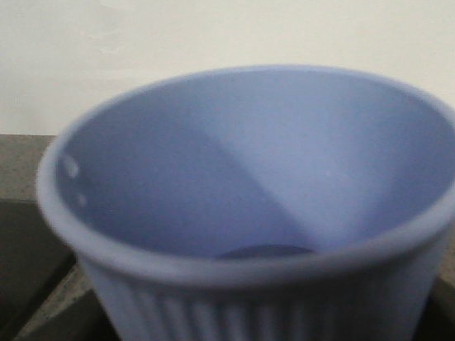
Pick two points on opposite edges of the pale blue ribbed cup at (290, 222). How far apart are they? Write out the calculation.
Real size ~ 6.1 cm
Edges: (48, 222), (452, 222)
Apparent size = 452 - 48 = 404 px
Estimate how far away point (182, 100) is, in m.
0.11
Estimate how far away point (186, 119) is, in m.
0.11
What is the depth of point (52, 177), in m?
0.07
